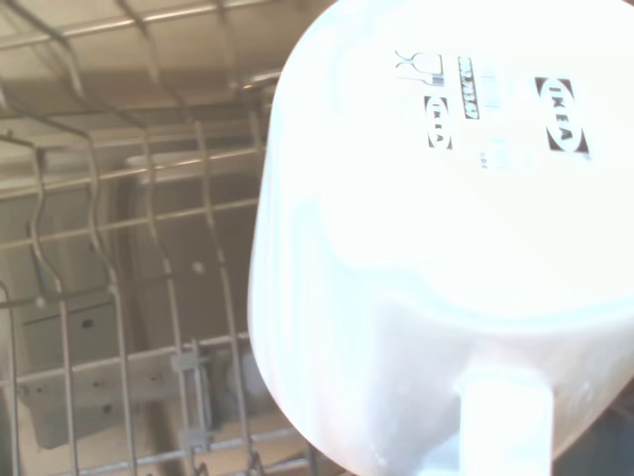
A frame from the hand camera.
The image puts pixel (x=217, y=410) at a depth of 354 mm.
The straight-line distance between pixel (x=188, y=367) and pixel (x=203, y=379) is 11 mm.
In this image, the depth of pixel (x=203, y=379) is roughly 350 mm.
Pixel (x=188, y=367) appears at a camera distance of 350 mm.
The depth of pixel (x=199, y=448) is 345 mm.
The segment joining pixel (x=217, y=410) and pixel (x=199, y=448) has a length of 23 mm.
